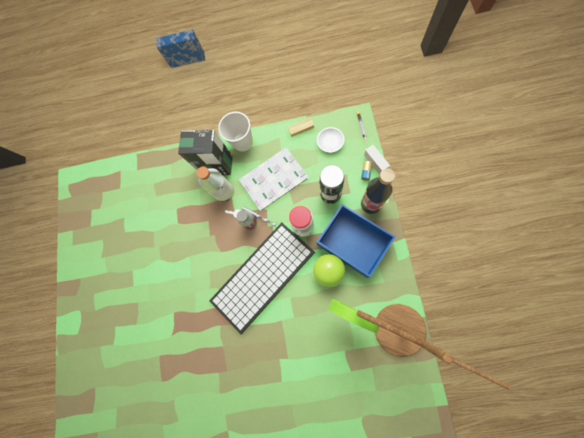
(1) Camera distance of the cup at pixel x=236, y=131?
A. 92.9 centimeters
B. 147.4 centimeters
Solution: A
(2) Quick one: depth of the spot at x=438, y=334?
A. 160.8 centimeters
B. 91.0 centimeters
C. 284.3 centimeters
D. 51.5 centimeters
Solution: A
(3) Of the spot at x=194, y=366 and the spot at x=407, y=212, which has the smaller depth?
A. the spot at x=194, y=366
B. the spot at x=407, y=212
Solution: A
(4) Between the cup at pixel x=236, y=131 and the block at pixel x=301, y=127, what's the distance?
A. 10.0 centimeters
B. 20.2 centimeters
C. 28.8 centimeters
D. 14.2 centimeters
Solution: B
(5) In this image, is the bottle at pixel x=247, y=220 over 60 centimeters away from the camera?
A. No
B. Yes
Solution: B
